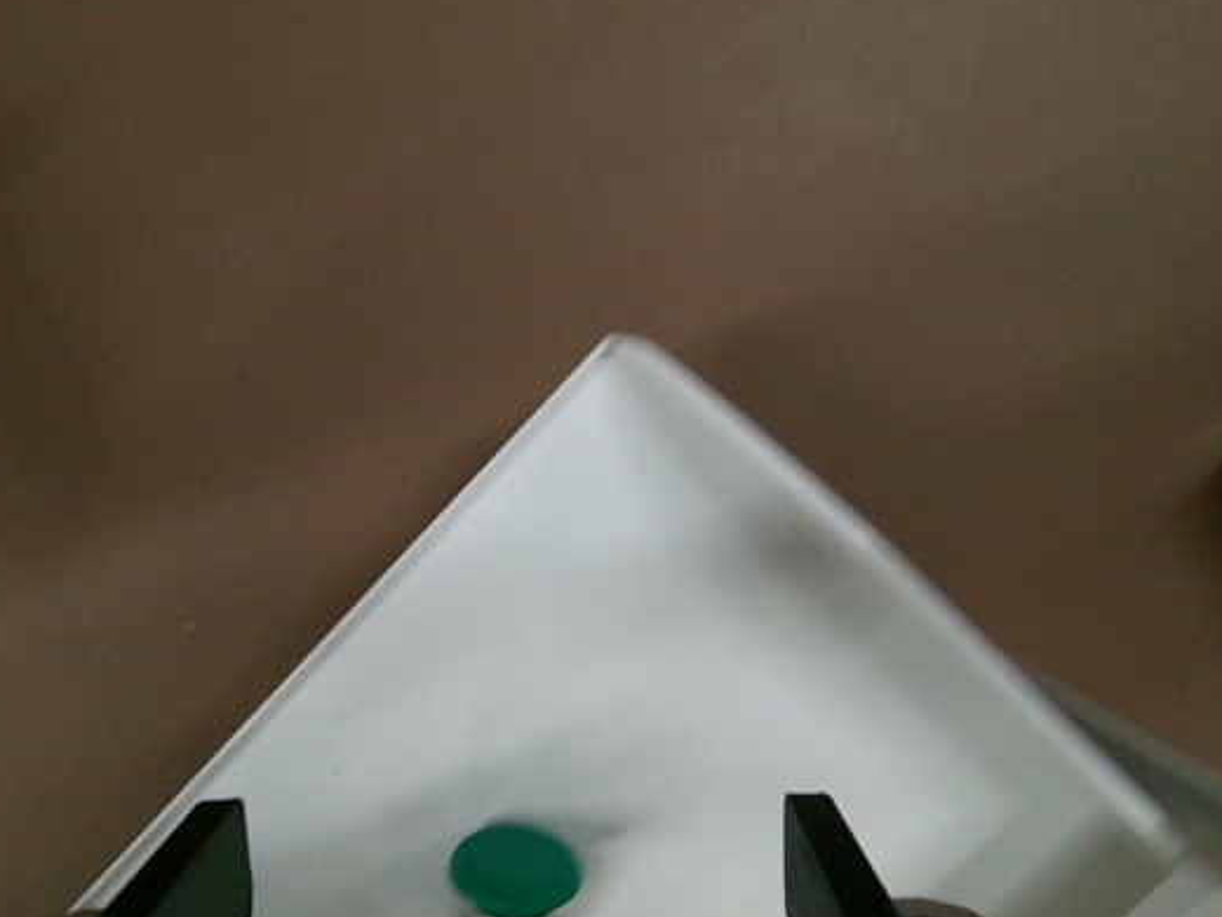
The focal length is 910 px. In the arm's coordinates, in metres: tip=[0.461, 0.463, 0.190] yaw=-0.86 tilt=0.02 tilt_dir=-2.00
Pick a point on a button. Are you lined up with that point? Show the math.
Button: at (515, 897)
Spot straight below the gripper: (534, 615)
Error right in the picture ≈ -0.008 m
Error up in the picture ≈ -0.093 m
Picture right, in the arm's axes = (cos(yaw), sin(yaw)) = (cos(-0.86), sin(-0.86)) = (0.652, -0.758)
Picture up, in the arm's axes = (-sin(yaw), cos(yaw)) = (0.758, 0.652)
Move = error right · picture right + error up · picture up = -0.008 · (0.652, -0.758) + (-0.093) · (0.758, 0.652) = (-0.076, -0.055) m
Goal = tip + move = (0.461, 0.463) + (-0.076, -0.055) = (0.385, 0.408) m
Distance to move = √((-0.076)² + (-0.055)²) = 0.094 m
Lined up (within 0.02 m)? 0.094 ≥ 0.02, so no
